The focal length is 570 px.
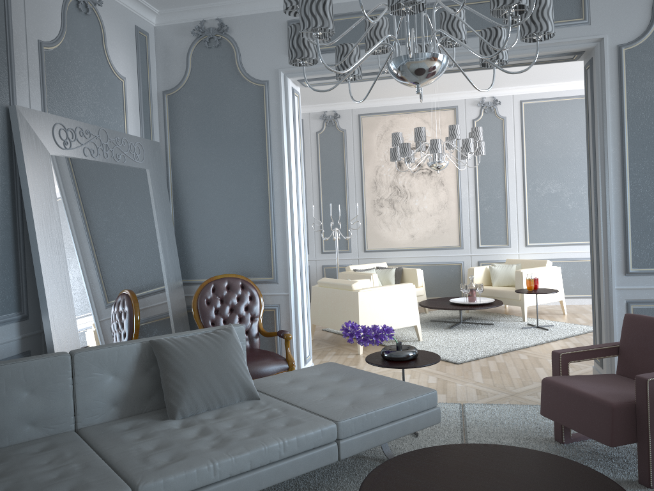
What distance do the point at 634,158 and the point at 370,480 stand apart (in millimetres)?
2701

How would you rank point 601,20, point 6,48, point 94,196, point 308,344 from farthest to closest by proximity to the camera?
point 308,344, point 601,20, point 94,196, point 6,48

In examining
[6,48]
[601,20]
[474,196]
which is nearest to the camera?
[6,48]

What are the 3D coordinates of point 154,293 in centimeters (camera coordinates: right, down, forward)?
(-114, 38, 374)

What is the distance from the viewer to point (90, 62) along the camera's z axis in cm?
341

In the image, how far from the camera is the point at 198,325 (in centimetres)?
376

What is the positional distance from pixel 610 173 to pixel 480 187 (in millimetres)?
3703

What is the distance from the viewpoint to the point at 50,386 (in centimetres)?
223

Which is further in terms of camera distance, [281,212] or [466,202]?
[466,202]

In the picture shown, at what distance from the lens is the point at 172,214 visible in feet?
13.8

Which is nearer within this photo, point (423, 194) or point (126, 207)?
point (126, 207)

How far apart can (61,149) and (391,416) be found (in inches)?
85.8

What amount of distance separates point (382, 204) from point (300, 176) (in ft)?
11.3

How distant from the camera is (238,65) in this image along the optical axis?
4052 millimetres

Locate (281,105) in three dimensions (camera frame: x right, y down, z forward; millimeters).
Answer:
(-323, -920, 4000)

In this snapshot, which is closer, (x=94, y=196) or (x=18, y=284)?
(x=18, y=284)

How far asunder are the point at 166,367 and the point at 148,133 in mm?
2176

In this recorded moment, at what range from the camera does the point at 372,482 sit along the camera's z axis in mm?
1984

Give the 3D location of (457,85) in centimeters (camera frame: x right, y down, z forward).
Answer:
(158, -181, 687)

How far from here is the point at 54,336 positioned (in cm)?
274

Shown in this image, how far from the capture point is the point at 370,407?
239 centimetres

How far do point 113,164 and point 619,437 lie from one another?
3060 mm

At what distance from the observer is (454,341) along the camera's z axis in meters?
5.24
